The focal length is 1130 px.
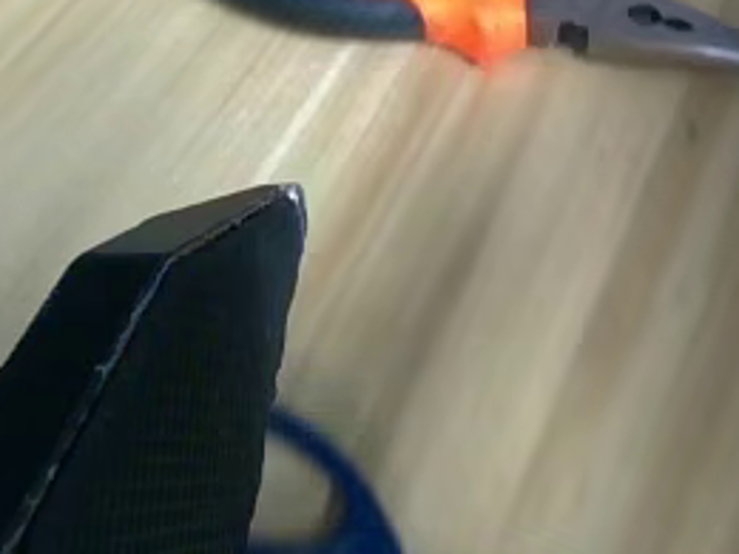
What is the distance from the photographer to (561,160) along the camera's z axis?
0.255 meters

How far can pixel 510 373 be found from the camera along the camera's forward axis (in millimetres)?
233

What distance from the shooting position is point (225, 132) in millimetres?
266

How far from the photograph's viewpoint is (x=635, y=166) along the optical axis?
0.253 metres

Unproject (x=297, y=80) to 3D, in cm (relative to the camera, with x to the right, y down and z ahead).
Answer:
(-1.7, -4.7, 27.1)

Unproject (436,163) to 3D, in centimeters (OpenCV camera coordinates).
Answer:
(1.5, -2.6, 25.7)

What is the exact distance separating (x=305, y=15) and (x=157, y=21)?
39 mm

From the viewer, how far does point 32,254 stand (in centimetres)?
25.4

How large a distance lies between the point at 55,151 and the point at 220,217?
7.21 inches

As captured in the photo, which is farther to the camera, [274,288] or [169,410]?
[274,288]

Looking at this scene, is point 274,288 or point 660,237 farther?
point 660,237

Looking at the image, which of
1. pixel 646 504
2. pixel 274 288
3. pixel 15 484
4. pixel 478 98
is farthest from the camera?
pixel 478 98

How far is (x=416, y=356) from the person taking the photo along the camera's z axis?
0.236 metres

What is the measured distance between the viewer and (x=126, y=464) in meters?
0.073

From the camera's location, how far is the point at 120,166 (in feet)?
0.863

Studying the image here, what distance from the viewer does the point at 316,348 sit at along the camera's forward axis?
239 millimetres

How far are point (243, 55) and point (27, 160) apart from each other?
5.3 cm

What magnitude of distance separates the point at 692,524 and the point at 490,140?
0.097 m

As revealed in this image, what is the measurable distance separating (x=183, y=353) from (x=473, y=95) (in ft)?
0.639

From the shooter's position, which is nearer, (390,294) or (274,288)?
(274,288)

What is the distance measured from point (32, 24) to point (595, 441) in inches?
6.65

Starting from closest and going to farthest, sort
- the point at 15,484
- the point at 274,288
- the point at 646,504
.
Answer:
the point at 15,484, the point at 274,288, the point at 646,504

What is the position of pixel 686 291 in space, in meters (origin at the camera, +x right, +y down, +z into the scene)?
(0.068, 0.004, 0.237)
